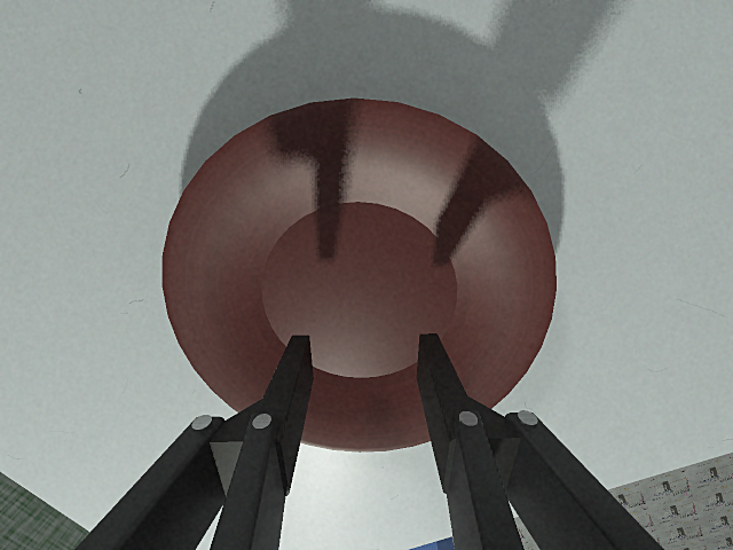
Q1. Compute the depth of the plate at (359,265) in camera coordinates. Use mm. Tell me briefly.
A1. Estimated at 138 millimeters.

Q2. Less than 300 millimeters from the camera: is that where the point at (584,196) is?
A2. yes

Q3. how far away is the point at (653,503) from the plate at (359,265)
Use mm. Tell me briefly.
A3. About 1778 millimeters.

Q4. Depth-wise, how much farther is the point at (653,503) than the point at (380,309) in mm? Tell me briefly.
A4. The point at (653,503) is farther by 1051 millimeters.

